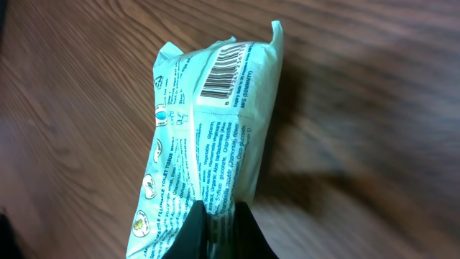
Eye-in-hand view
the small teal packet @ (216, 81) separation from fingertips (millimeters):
53
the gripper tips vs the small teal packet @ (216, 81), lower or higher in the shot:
lower
